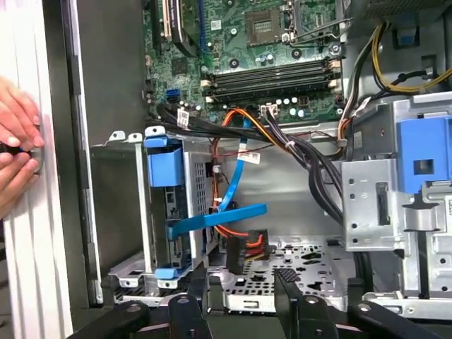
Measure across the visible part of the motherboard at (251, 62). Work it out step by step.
Actual size ≈ 24.3 cm
Opposite edges: (145, 62), (340, 62)
Size in the image = 340 - 145 = 195 px
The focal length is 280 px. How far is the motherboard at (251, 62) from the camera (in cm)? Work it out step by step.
Depth = focal length × actual size / size in the image = 280 × 24.3 / 195 = 34.9 cm
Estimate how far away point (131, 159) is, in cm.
34.0
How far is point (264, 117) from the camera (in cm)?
31.4
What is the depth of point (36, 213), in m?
0.45
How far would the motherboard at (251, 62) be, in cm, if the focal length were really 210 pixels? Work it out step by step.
Depth = focal length × actual size / size in the image = 210 × 24.3 / 195 = 26.2 cm
